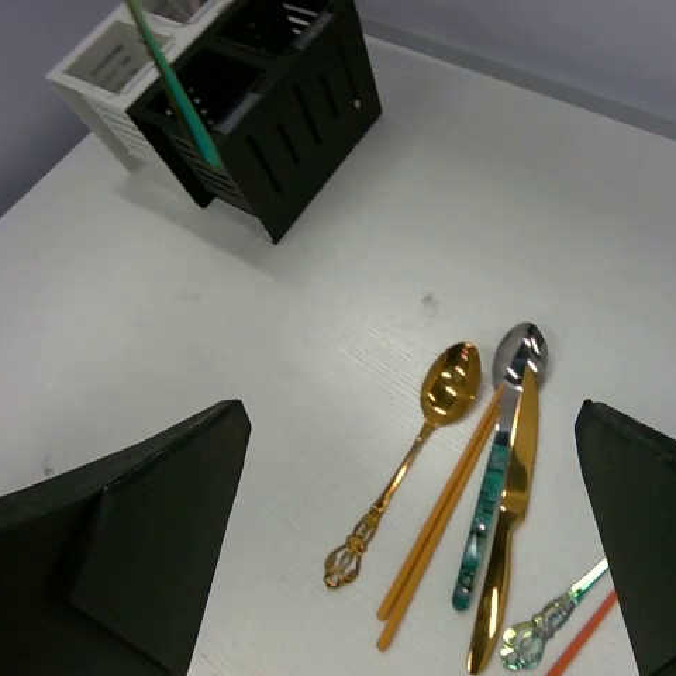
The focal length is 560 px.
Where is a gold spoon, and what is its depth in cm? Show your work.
Pixel: (451, 383)
Edge pixels: (343, 583), (473, 345)
Size in the image = √((473 − 343)² + (583 − 345)²) = 271 px
Physical size ≈ 19.6 cm
Depth = focal length × physical size ÷ size in the image = 560 × 19.6 ÷ 271 = 40.5 cm
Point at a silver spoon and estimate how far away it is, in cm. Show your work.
Pixel: (523, 348)
Edge pixels: (452, 602), (531, 324)
Size in the image = √((531 − 452)² + (602 − 324)²) = 289 px
Physical size ≈ 20.6 cm
Depth = focal length × physical size ÷ size in the image = 560 × 20.6 ÷ 289 = 39.9 cm
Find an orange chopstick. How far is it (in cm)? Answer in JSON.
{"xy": [589, 630], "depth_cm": 35.6}
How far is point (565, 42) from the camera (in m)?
0.538
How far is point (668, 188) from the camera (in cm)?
49.1
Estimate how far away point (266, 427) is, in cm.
45.3
